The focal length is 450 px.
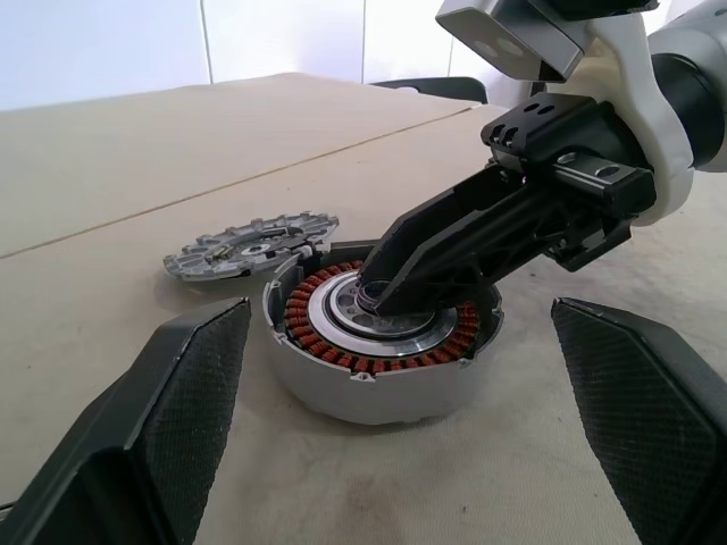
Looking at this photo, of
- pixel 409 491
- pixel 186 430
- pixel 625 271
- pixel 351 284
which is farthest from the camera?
pixel 625 271

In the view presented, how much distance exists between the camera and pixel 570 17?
0.12m

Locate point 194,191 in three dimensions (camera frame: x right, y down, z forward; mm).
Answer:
(-116, -58, 308)

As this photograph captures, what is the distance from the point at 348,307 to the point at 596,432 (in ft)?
0.29

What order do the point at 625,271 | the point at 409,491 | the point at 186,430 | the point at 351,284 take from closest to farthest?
the point at 186,430, the point at 409,491, the point at 351,284, the point at 625,271

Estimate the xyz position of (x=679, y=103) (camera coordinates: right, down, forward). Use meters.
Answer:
(0.103, -0.056, 0.143)

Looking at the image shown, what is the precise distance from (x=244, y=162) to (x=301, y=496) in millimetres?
296

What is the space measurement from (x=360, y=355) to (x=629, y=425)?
0.08 meters

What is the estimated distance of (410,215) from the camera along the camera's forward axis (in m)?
0.17

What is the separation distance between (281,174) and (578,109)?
9.52 inches

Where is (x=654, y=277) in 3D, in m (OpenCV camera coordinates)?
(0.151, 0.001, 0.228)

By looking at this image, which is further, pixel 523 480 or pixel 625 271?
pixel 625 271

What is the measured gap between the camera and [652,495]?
0.07 meters

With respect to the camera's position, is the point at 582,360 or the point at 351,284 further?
the point at 351,284

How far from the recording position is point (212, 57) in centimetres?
65.3

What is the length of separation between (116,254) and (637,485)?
242 mm

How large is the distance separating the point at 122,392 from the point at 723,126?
0.19 m

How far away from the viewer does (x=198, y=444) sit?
7.1 centimetres

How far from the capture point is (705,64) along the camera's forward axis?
0.14 metres

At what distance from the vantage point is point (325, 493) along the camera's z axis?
0.392ft

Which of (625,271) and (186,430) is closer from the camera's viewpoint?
(186,430)

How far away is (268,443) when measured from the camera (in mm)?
131

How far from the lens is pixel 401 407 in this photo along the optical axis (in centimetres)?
13.5
